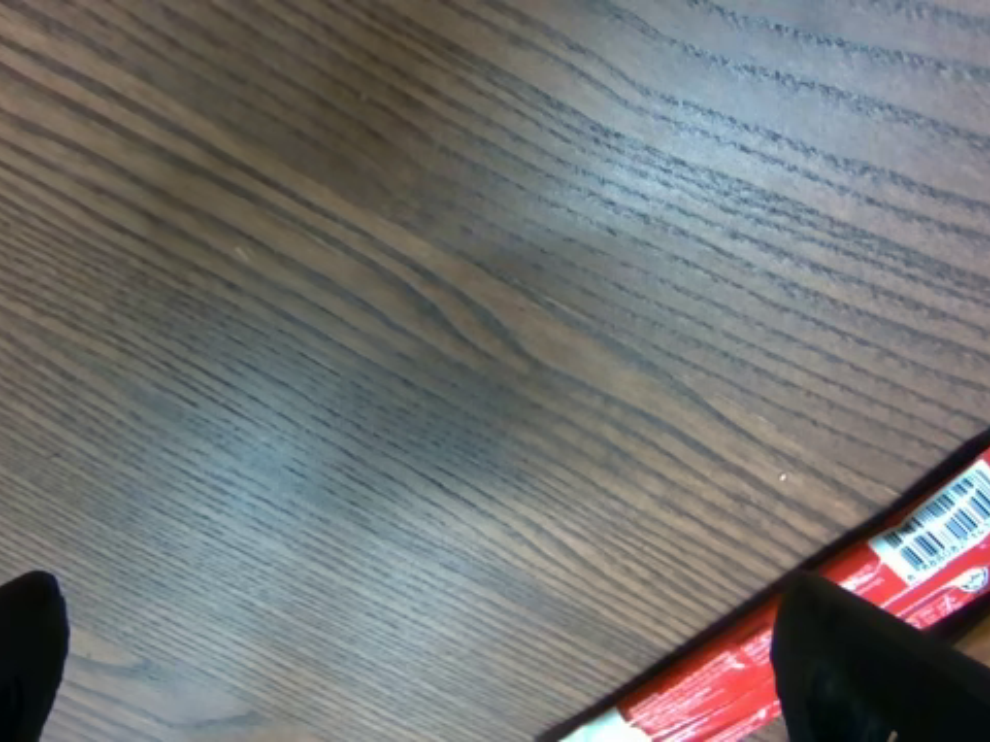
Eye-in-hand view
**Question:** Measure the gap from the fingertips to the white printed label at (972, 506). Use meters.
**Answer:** 0.16

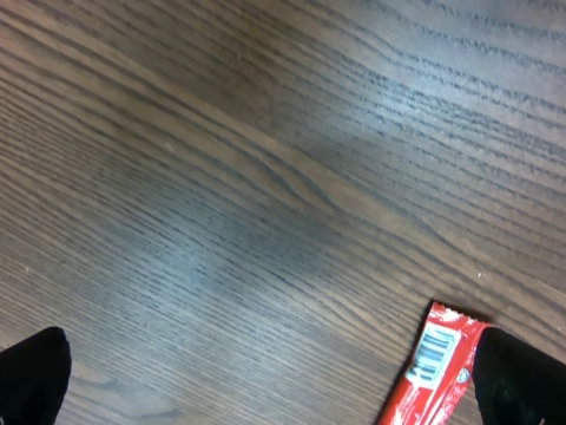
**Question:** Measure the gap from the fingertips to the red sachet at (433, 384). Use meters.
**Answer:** 0.14

